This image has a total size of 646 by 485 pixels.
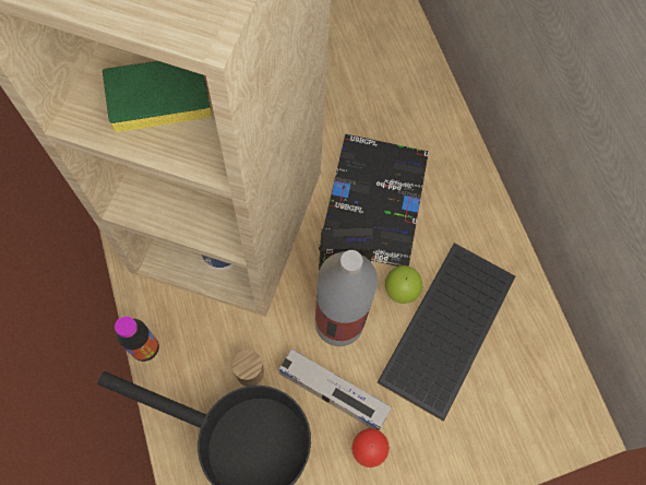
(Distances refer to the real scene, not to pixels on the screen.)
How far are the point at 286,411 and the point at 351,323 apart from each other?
0.206m

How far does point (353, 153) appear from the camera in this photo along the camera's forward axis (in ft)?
4.310

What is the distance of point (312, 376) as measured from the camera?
1.117 metres

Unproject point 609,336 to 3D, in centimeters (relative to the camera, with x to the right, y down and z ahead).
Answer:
(52.2, 17.2, 119.9)

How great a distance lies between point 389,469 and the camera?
3.634 feet

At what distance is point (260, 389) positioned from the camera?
107.5 centimetres

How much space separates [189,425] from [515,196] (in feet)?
2.629

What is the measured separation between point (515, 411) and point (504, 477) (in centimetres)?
11.2

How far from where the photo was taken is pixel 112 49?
823mm

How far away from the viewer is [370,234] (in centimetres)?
107.8

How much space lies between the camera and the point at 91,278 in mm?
1889

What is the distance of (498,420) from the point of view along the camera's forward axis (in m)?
1.142

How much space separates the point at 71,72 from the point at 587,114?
0.772 meters

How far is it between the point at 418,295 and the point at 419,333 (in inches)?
2.64

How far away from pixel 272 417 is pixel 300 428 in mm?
51

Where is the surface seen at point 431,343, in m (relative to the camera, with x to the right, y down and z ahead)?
(0.191, 0.177, 1.172)

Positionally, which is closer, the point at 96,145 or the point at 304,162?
the point at 96,145

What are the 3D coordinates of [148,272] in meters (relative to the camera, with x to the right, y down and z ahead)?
(-0.305, 0.053, 1.207)

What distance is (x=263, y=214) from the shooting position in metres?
0.886
